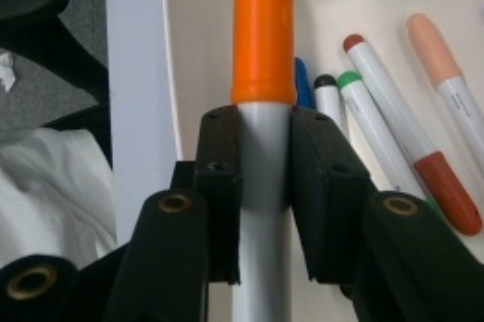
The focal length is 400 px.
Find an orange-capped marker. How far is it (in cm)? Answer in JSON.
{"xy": [261, 26], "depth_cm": 10.5}
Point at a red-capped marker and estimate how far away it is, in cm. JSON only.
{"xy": [403, 130], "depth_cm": 23.5}
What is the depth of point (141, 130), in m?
0.321
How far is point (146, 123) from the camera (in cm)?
32.1
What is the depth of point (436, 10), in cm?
25.1
